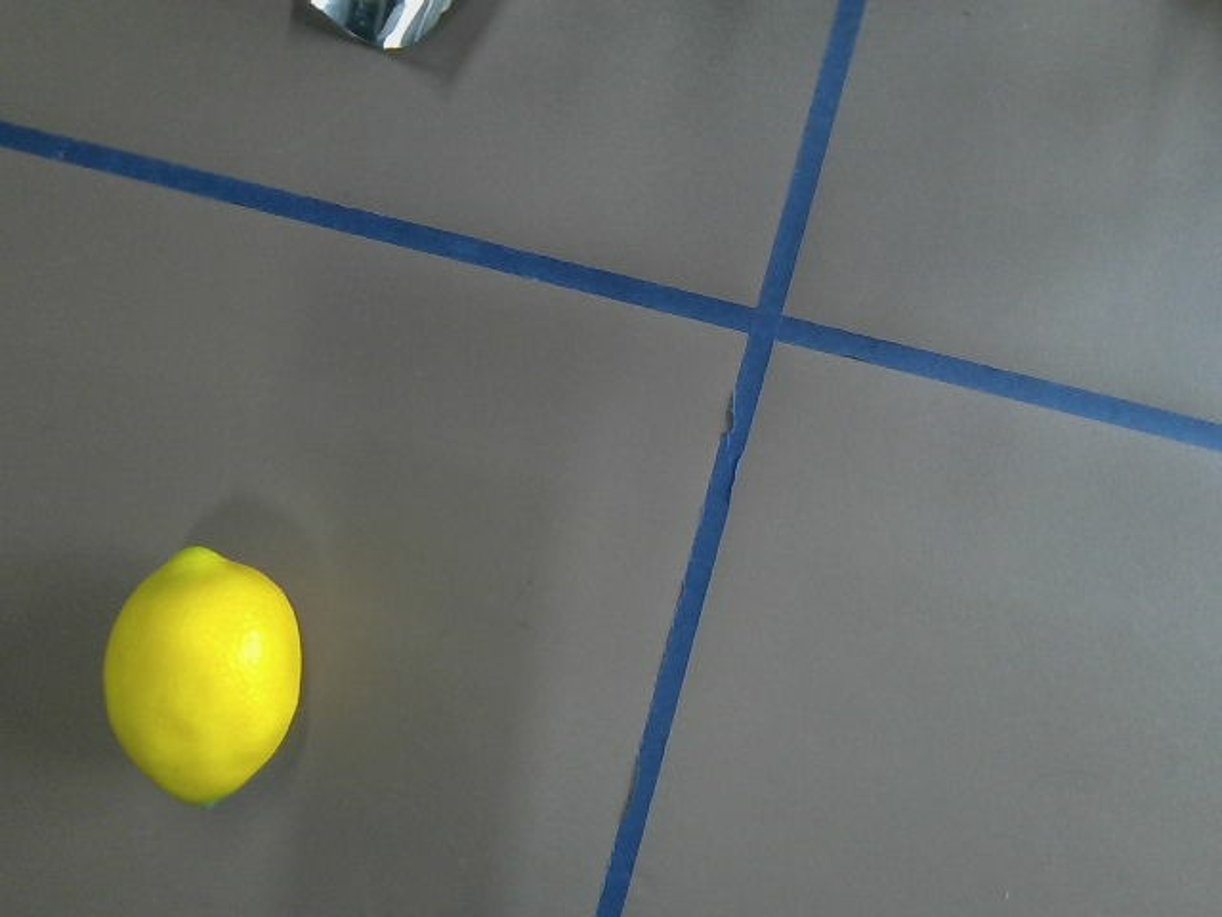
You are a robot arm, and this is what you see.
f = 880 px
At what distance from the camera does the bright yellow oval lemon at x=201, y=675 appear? I'd say 29.8 cm.
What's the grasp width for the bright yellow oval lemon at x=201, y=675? 7.4 cm, roughly.
